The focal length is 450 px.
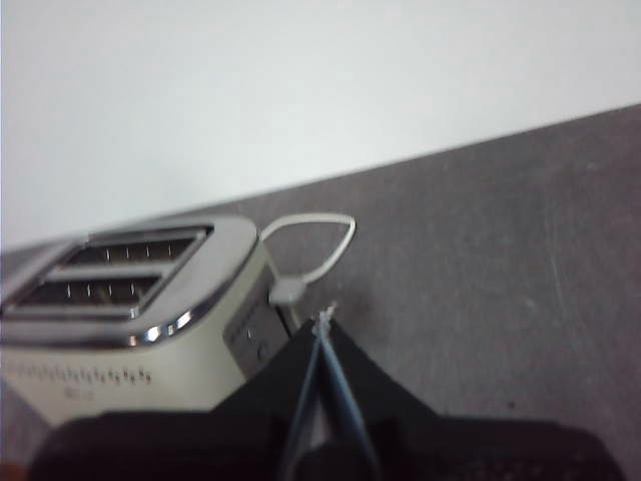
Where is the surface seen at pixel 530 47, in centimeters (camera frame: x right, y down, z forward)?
(31.1, -29.5, 70.0)

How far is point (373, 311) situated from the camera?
0.511 m

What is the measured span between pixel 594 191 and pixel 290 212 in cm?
44.4

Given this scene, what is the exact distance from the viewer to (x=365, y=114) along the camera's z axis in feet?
2.568

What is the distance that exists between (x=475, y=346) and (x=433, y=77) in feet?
1.574

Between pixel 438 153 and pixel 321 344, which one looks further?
pixel 438 153

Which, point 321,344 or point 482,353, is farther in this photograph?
point 482,353

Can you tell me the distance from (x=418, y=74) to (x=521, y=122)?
195 millimetres

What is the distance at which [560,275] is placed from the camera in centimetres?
47.4

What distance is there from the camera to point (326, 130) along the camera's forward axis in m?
0.805

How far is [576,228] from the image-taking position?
1.725 feet

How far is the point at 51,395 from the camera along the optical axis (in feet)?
1.194

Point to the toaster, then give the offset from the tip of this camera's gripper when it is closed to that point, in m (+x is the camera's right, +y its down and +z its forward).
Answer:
[130, 321], offset (-0.131, 0.029, 0.168)

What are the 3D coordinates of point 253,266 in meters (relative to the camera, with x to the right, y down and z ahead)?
(-0.058, 0.021, 0.353)

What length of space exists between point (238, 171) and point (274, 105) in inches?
5.92

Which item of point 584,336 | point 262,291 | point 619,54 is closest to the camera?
point 262,291

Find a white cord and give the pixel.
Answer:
[342, 248]

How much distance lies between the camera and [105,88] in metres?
0.793

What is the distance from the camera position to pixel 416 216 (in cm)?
64.6
